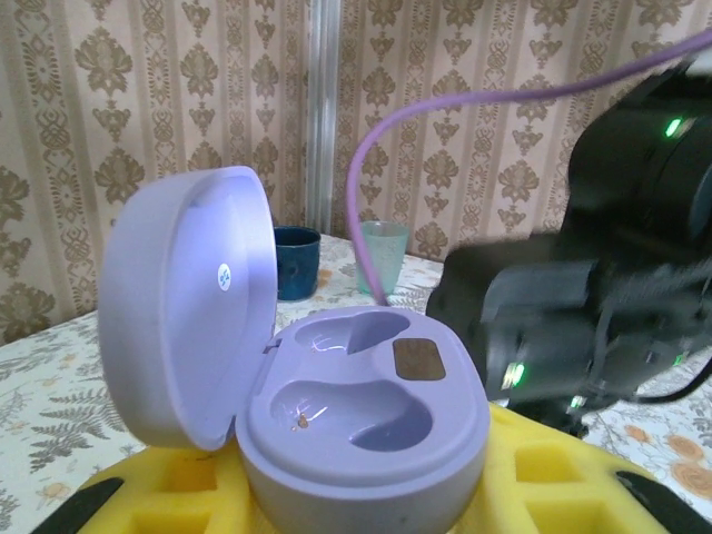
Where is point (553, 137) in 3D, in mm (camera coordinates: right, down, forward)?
(312, -210, 693)

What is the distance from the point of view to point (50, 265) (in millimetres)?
506

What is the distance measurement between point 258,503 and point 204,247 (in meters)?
0.04

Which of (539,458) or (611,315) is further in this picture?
(611,315)

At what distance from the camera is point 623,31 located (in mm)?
613

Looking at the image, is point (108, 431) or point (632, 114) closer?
point (632, 114)

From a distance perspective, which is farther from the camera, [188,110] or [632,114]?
[188,110]

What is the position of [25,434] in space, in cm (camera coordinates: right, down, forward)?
(-27.6, 13.8, 35.4)

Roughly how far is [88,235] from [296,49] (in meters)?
0.49

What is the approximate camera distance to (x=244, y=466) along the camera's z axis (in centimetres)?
6.1

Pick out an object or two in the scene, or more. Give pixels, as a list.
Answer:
- lilac case (367, 445)

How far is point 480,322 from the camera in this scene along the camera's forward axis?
0.17 meters

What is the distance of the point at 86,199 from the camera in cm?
52.5

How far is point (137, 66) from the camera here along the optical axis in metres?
0.54

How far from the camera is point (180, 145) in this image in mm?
626

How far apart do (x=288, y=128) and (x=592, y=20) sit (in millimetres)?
525

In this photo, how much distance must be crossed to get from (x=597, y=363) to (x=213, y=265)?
17.0cm

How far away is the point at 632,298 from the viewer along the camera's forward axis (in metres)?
0.18
